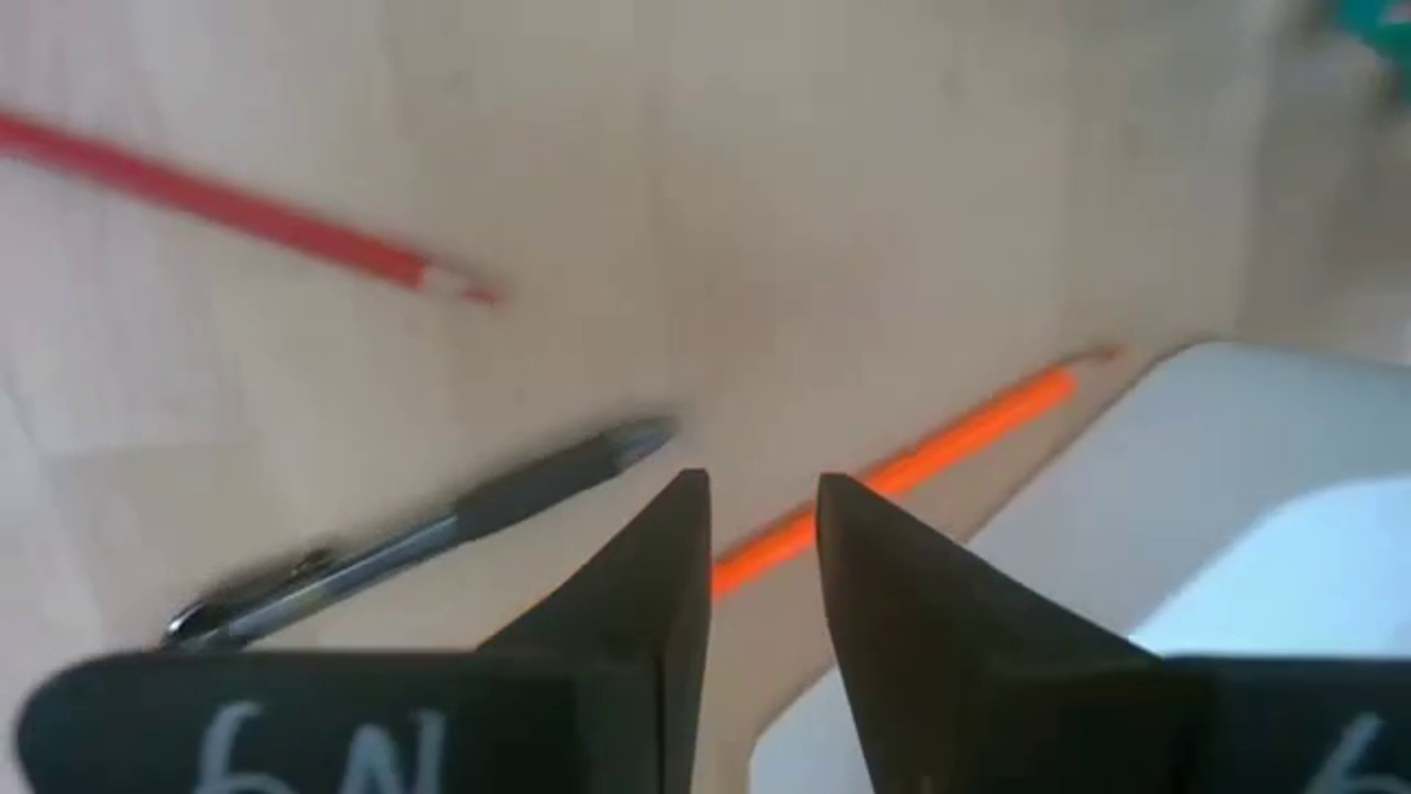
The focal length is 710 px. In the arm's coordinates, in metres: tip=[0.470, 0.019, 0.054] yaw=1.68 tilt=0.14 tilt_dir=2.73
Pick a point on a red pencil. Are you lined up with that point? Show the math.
Red pencil: at (76, 155)
Going straight down, the gripper lands at: (730, 414)
Error right in the image ≈ -0.132 m
Error up in the image ≈ 0.057 m
Image right, in the arm's axes = (cos(yaw), sin(yaw)) = (cos(1.68), sin(1.68)) = (-0.109, 0.994)
Image up, in the arm's axes = (-sin(yaw), cos(yaw)) = (-0.994, -0.109)
Move = error right · image right + error up · image up = -0.132 · (-0.109, 0.994) + 0.057 · (-0.994, -0.109) = (-0.042, -0.137) m
New position = tip + move = (0.470, 0.019) + (-0.042, -0.137) = (0.428, -0.118) m
Distance to move = √((-0.042)² + (-0.137)²) = 0.143 m
Lined up (within 0.02 m)? 0.143 ≥ 0.02, so no
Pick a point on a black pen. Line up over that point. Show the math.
Black pen: at (276, 596)
Going straight down, the gripper lands at: (730, 414)
Error right in the image ≈ -0.107 m
Error up in the image ≈ -0.041 m
Image right, in the arm's axes = (cos(yaw), sin(yaw)) = (cos(1.68), sin(1.68)) = (-0.109, 0.994)
Image up, in the arm's axes = (-sin(yaw), cos(yaw)) = (-0.994, -0.109)
Move = error right · image right + error up · image up = -0.107 · (-0.109, 0.994) + (-0.041) · (-0.994, -0.109) = (0.052, -0.102) m
New position = tip + move = (0.470, 0.019) + (0.052, -0.102) = (0.522, -0.083) m
Distance to move = √(0.052² + (-0.102)²) = 0.114 m
Lined up already (within 0.02 m)? 0.114 ≥ 0.02, so no
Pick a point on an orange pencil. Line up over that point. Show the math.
Orange pencil: at (1021, 404)
Going straight down, the gripper lands at: (730, 414)
Error right in the image ≈ 0.071 m
Error up in the image ≈ 0.001 m
Image right, in the arm's axes = (cos(yaw), sin(yaw)) = (cos(1.68), sin(1.68)) = (-0.109, 0.994)
Image up, in the arm's axes = (-sin(yaw), cos(yaw)) = (-0.994, -0.109)
Move = error right · image right + error up · image up = 0.071 · (-0.109, 0.994) + 0.001 · (-0.994, -0.109) = (-0.009, 0.070) m
New position = tip + move = (0.470, 0.019) + (-0.009, 0.070) = (0.461, 0.089) m
Distance to move = √((-0.009)² + 0.070²) = 0.071 m
Lined up already (within 0.02 m)? 0.071 ≥ 0.02, so no
